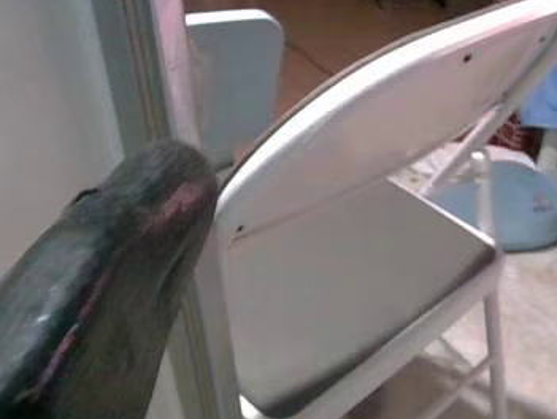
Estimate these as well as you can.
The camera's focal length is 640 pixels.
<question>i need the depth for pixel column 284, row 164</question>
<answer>around 386 millimetres</answer>
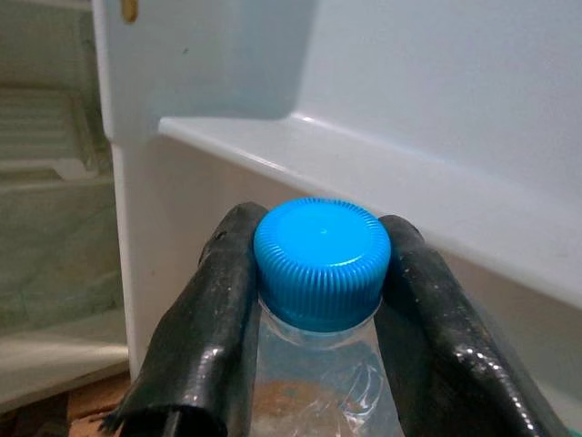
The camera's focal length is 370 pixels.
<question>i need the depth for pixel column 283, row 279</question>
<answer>around 71 millimetres</answer>
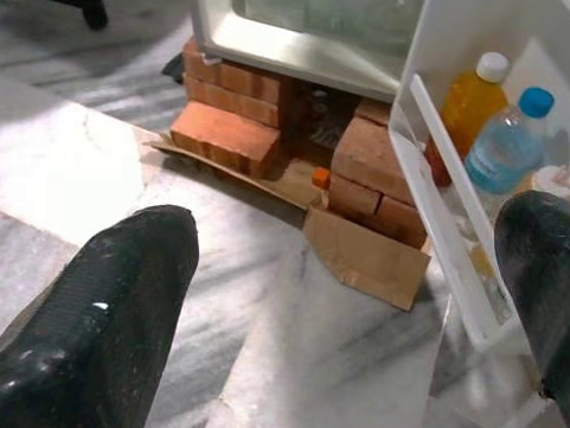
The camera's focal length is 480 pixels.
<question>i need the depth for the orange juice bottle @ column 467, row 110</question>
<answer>around 487 millimetres</answer>
